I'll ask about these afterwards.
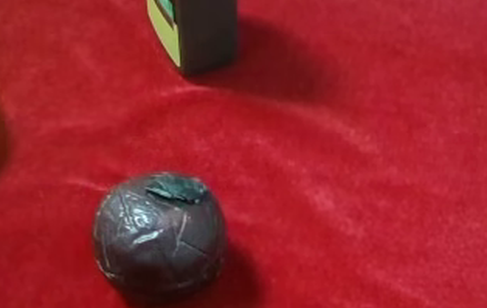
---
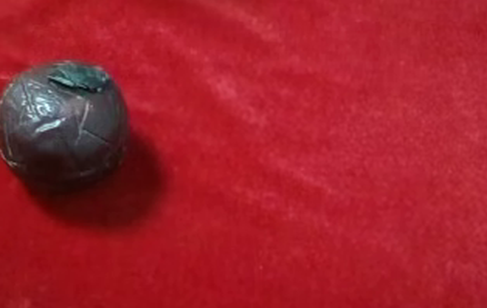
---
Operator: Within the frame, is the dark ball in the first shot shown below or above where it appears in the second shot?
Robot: below
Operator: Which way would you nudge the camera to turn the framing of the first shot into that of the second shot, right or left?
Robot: right
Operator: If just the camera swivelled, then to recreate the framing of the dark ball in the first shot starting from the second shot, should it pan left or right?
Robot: left
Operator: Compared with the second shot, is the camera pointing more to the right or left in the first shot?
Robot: left
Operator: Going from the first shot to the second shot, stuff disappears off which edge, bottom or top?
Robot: top
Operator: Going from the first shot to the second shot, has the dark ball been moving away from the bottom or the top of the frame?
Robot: the bottom
